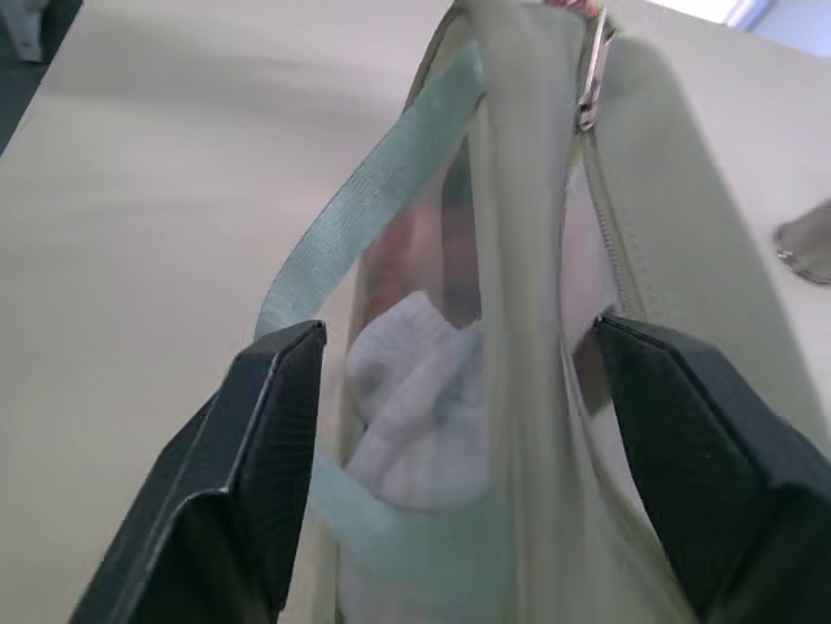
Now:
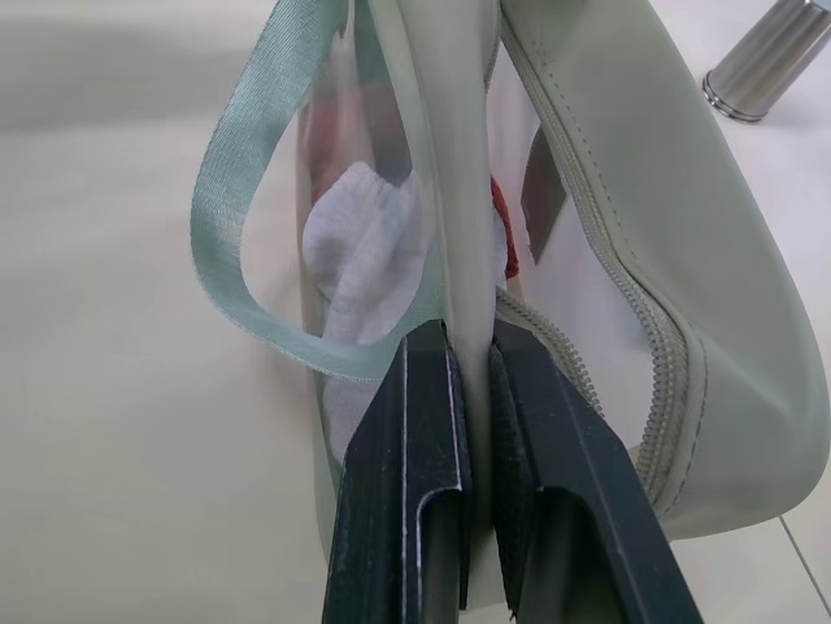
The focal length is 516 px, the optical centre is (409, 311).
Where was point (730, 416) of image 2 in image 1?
out of view
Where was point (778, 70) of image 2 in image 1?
out of view
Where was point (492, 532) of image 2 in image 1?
on the gripper
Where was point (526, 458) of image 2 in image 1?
on the gripper
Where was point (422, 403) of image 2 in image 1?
on the gripper
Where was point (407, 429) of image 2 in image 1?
on the gripper
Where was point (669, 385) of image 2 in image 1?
out of view
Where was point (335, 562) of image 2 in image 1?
on the gripper
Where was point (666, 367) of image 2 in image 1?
out of view
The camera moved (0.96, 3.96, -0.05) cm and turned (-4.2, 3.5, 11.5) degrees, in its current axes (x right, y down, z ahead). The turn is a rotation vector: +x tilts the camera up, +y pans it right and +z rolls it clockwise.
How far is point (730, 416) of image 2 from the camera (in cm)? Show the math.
Match in image 1: out of view, so can't triangulate
Estimated depth ≈ 8.6 cm
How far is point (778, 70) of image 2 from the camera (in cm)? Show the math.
Match in image 1: out of view, so can't triangulate
Estimated depth ≈ 40.6 cm
